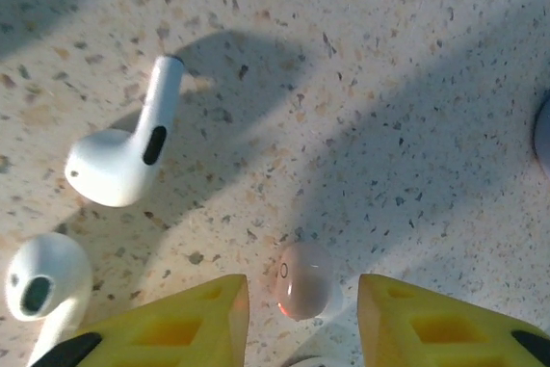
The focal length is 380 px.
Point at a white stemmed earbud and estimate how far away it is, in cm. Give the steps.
Position in the image: (114, 164)
Endpoints: (84, 194), (177, 99)
Size in pixels = sqrt((177 - 84)^2 + (194 - 99)^2) = 133 px
Real size ≈ 2.6 cm
Depth = focal length * real size / size in pixels = 380 * 2.6 / 133 = 7.4 cm
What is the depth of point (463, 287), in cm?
16.3
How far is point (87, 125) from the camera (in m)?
0.077
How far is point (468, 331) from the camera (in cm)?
6.6
